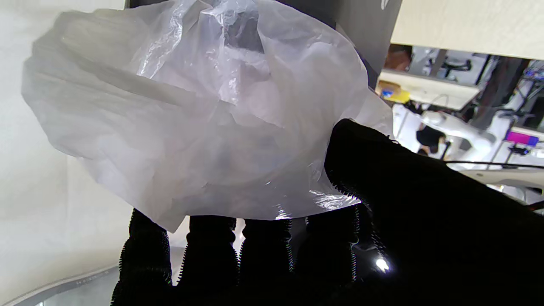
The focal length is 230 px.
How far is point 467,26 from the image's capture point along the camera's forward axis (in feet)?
1.862

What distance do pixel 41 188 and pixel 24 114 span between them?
110 millimetres

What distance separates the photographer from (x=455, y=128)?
1.610m

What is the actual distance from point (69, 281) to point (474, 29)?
1.041m

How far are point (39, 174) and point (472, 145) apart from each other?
2122mm

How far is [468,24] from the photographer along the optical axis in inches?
21.98

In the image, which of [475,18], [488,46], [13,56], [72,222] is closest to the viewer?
[13,56]

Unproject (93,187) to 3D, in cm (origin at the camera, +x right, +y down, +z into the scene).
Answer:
(-29.5, 5.8, 39.8)

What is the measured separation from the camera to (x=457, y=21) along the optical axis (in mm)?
558

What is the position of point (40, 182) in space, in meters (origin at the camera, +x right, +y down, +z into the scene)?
(-0.330, 0.042, 0.336)

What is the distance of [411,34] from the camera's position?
2.353ft

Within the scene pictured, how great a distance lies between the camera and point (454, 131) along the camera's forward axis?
162.2 cm

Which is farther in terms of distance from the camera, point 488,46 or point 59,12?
point 488,46

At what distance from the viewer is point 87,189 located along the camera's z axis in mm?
391

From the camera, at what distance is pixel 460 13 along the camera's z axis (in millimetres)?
520

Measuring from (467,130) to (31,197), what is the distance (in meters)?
2.132

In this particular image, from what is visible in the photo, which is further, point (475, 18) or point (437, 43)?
point (437, 43)

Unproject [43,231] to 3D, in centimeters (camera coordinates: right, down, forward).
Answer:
(-33.6, 11.8, 34.9)

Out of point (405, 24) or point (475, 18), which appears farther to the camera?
point (405, 24)

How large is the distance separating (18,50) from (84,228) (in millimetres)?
282

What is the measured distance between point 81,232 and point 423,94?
7.540ft

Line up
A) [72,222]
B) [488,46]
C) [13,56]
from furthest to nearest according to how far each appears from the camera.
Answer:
[488,46] → [72,222] → [13,56]

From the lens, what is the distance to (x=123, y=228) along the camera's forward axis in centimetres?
45.6
